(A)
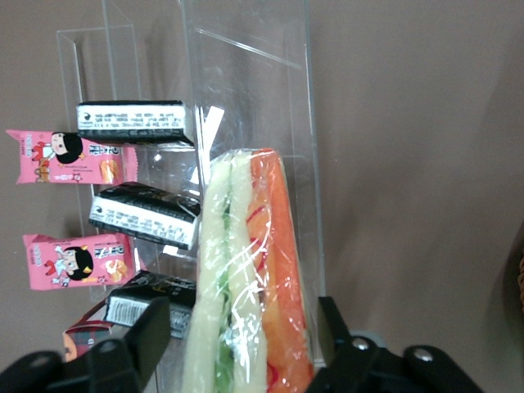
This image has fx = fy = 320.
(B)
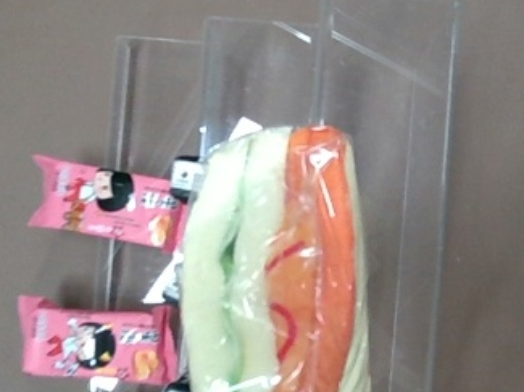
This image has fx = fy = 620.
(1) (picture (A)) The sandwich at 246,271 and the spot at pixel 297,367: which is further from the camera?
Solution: sandwich at 246,271
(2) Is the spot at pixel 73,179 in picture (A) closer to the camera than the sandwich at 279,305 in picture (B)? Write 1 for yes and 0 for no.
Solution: 0
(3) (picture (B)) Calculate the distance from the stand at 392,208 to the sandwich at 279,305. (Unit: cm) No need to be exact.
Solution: 36
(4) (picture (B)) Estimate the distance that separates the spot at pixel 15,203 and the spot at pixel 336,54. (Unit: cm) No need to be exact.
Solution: 29
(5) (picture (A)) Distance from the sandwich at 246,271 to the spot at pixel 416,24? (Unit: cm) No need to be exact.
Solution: 33
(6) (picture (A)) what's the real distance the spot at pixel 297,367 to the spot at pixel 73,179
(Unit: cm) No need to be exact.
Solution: 27
